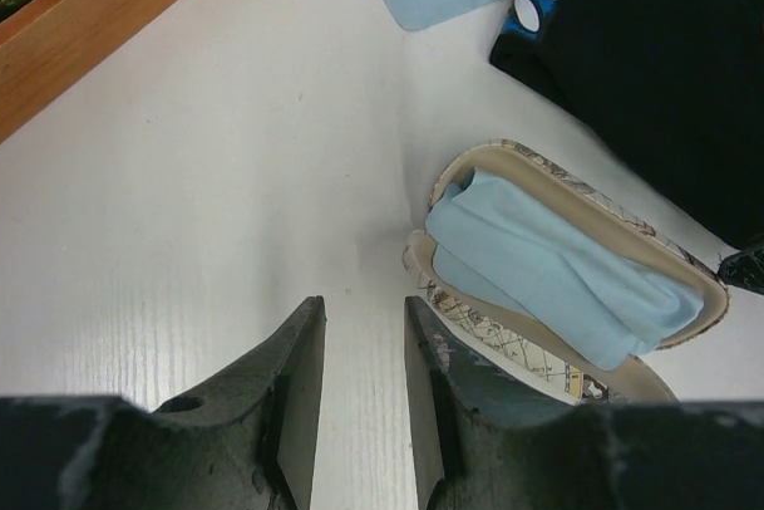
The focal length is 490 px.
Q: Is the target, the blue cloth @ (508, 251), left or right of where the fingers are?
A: Right for the blue cloth @ (508, 251).
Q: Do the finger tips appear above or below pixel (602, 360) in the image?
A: The finger tips appear above pixel (602, 360) in the image.
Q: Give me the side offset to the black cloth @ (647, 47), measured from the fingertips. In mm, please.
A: It comes to 163 millimetres right.
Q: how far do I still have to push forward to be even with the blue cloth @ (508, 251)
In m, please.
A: That'd be 0.065 metres.
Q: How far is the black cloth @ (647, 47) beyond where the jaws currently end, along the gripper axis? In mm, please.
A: The black cloth @ (647, 47): 182 millimetres.
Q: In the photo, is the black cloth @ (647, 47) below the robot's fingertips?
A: No.
